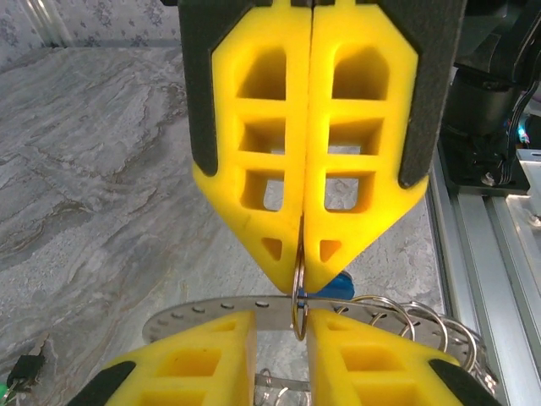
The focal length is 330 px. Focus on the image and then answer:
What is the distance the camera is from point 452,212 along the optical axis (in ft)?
0.980

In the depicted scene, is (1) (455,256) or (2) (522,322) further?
(1) (455,256)

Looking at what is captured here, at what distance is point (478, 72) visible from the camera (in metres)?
0.295

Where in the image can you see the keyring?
(299, 320)

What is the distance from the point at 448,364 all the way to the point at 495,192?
30.0cm

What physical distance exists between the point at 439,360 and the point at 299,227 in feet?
0.125

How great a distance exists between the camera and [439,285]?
9.87 inches

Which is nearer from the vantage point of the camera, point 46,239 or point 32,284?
point 32,284

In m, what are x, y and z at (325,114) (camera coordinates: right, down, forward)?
(0.010, -0.018, 0.066)

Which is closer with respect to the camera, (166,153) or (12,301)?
(12,301)

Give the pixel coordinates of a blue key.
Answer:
[338, 286]

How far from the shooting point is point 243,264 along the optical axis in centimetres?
27.7

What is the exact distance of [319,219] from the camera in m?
0.074

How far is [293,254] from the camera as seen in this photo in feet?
0.254

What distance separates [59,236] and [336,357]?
33.0 cm

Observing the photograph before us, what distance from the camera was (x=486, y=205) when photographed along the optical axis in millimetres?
301

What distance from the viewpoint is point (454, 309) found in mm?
238

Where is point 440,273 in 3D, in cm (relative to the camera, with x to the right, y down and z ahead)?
(13.1, 5.5, 25.9)

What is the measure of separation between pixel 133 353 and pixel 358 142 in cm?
6.8
